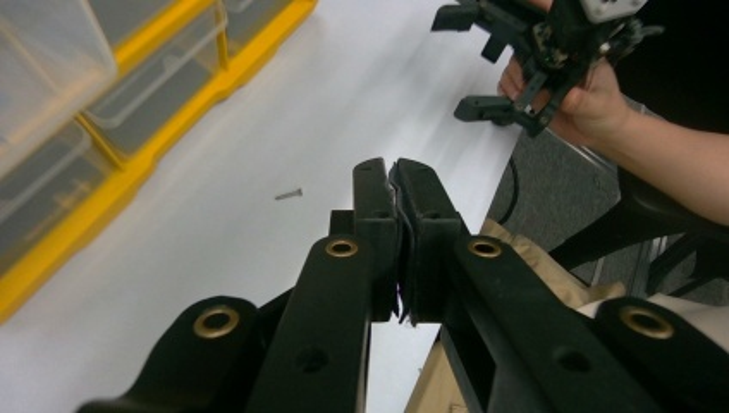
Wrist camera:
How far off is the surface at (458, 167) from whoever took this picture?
Approx. 39.1 cm
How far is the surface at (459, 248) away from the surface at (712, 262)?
Approx. 154.5 cm
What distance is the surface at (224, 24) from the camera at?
Approx. 26.7 cm
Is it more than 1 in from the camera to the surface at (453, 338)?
Yes
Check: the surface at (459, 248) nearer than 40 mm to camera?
No
